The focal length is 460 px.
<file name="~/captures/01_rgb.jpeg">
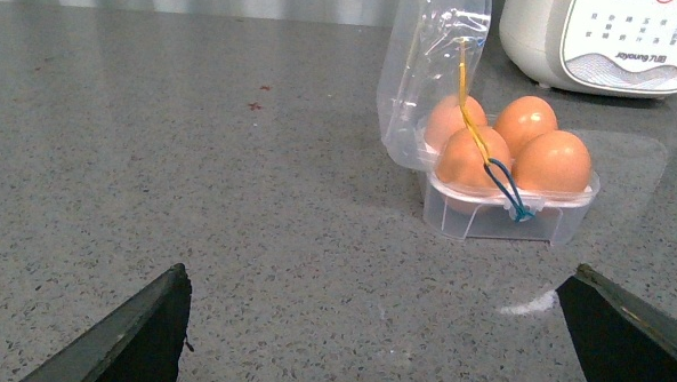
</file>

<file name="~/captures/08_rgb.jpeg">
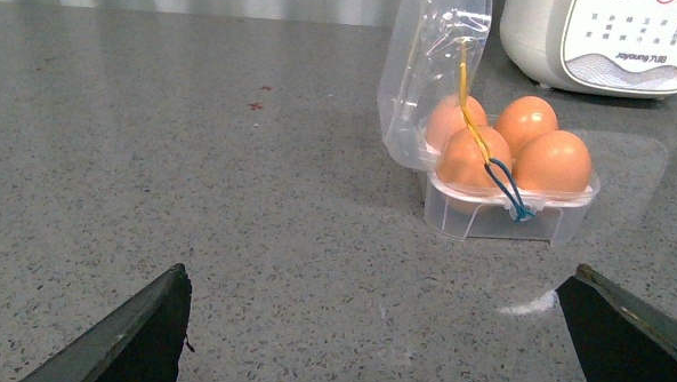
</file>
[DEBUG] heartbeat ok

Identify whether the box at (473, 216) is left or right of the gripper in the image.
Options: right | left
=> right
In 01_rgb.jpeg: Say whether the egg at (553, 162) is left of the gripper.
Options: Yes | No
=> No
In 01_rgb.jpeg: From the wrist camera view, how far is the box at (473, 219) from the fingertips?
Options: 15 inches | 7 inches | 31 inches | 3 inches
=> 7 inches
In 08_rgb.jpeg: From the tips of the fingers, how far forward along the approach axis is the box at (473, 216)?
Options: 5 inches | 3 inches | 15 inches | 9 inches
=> 5 inches
